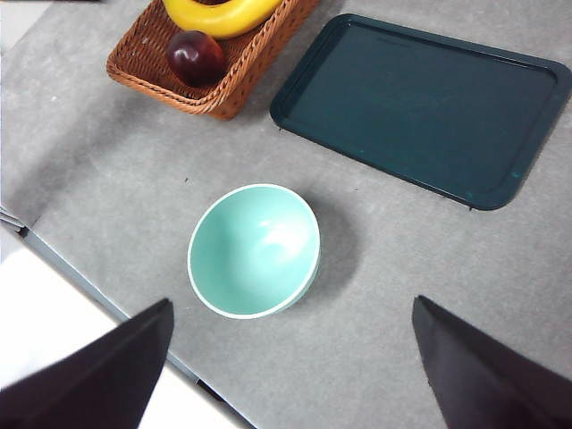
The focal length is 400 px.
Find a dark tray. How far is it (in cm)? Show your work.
Position in the image: (420, 107)
Opposite edges: (308, 49), (541, 147)
Apparent size = √((541 - 308)² + (147 - 49)²) = 253 px
Real size ≈ 27.0 cm
Depth = focal length · real size / apparent size = 400 · 27.0 / 253 = 42.7 cm
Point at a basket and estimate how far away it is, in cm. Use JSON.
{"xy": [134, 67], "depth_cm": 50.8}
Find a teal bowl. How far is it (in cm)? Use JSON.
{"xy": [255, 251], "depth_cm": 39.6}
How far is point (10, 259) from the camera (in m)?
0.492
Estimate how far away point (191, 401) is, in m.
0.360
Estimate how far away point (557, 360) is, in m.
0.293
